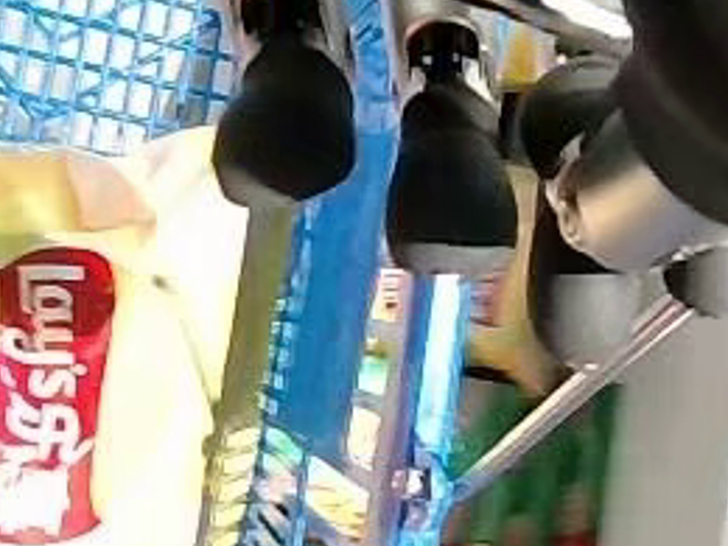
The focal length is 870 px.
measured depth of the point at (37, 343) ... 275 mm.
camera distance difference the point at (166, 485) vs the point at (407, 200) ... 171 mm.
range to the point at (93, 306) ... 283 mm.
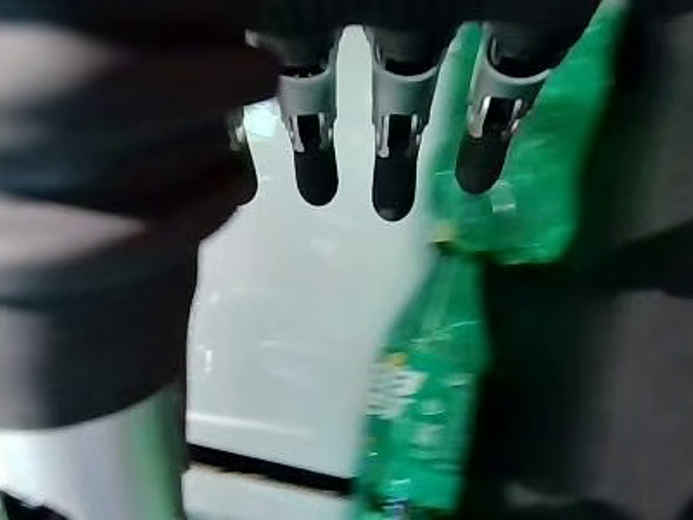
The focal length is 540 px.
measured depth of the point at (279, 11) ... 74 mm.
range to the point at (52, 474) ... 63 mm.
